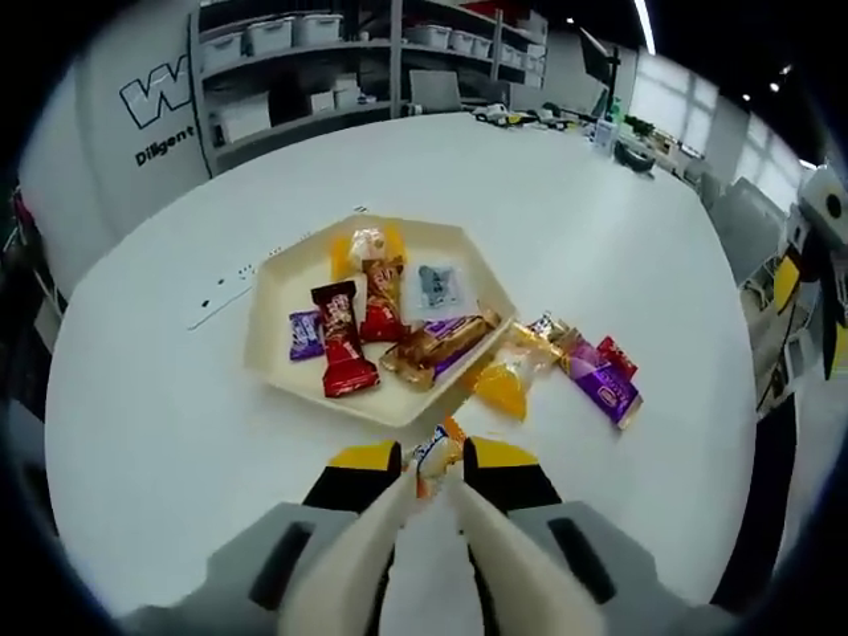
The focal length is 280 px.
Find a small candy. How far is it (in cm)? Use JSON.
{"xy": [349, 374], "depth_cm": 17.5}
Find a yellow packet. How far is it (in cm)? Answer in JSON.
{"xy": [369, 244], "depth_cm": 24.7}
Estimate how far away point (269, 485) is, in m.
0.13
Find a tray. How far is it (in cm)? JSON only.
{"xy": [286, 277], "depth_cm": 23.9}
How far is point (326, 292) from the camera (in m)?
0.22
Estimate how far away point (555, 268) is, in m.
0.28
